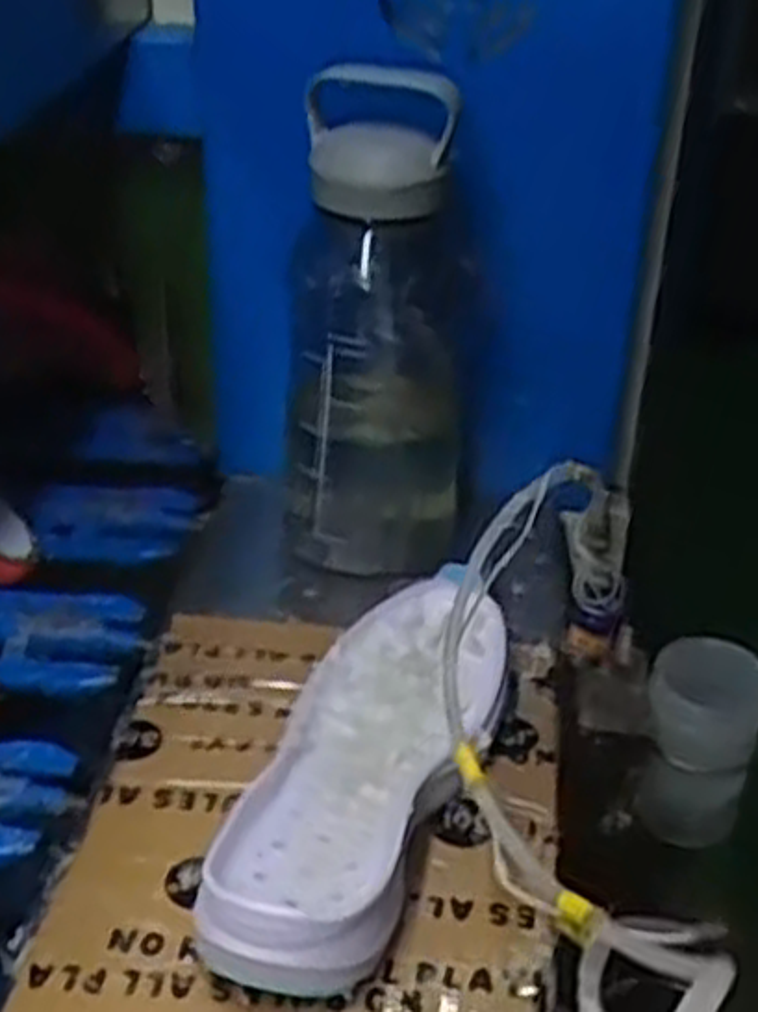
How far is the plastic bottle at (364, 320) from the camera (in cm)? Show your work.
Edges: (374, 64), (374, 577)
Actual size ~ 32.0 cm
Apparent size = 577 - 64 = 513 px
Focal length ~ 1310 px
Distance = focal length * actual size / apparent size = 1310 * 32.0 / 513 = 81.7 cm
